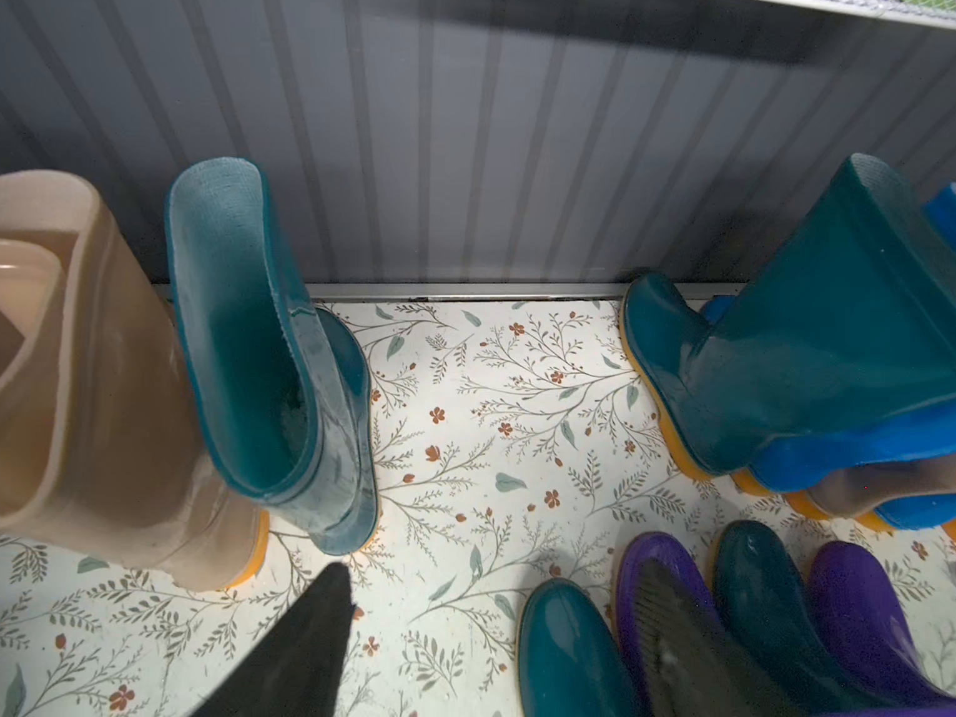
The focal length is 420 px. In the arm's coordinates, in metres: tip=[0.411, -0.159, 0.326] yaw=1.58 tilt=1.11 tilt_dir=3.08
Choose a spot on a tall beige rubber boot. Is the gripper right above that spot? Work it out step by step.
Tall beige rubber boot: at (80, 463)
Going straight down, the gripper lands at: (434, 645)
Offset right in the picture ≈ -0.134 m
Offset up in the picture ≈ 0.037 m
Picture right, in the arm's axes = (cos(yaw), sin(yaw)) = (cos(1.58), sin(1.58)) = (-0.009, 1.000)
Picture up, in the arm's axes = (-sin(yaw), cos(yaw)) = (-1.000, -0.009)
Move = offset right × picture right + offset up × picture up = -0.134 × (-0.009, 1.000) + 0.037 × (-1.000, -0.009) = (-0.036, -0.134) m
New position = tip + move = (0.411, -0.159) + (-0.036, -0.134) = (0.375, -0.293) m
Distance to move = √((-0.036)² + (-0.134)²) = 0.139 m
Lined up (within 0.02 m)? 0.139 ≥ 0.02, so no
